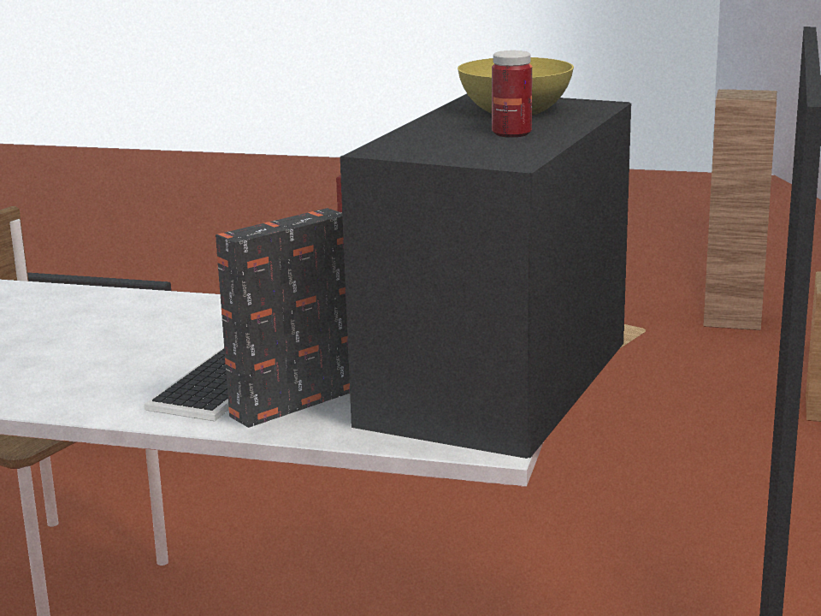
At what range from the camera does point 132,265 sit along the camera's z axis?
555.1 cm

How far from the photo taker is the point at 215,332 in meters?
2.525

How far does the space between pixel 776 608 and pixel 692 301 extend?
10.276 feet

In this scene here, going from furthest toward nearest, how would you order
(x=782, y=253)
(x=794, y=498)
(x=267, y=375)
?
(x=782, y=253) → (x=794, y=498) → (x=267, y=375)

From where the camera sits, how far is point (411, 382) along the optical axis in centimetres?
205.0

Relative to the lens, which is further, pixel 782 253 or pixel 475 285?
pixel 782 253

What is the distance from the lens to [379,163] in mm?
1952

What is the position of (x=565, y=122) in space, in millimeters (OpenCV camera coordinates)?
(244, -291, 2147)

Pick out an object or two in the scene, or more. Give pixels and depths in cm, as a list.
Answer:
- box [284, 315]: 212.0 cm

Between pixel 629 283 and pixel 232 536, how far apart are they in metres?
2.263

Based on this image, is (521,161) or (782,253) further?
(782,253)

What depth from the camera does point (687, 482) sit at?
368.3 cm

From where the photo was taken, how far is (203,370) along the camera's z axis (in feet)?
7.588

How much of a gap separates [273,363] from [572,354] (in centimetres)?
46.8

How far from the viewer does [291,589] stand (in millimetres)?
3223

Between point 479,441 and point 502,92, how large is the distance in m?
0.519

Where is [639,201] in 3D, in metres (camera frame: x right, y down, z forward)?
(1.047, -0.487, 6.258)

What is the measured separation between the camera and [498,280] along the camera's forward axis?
1933 millimetres
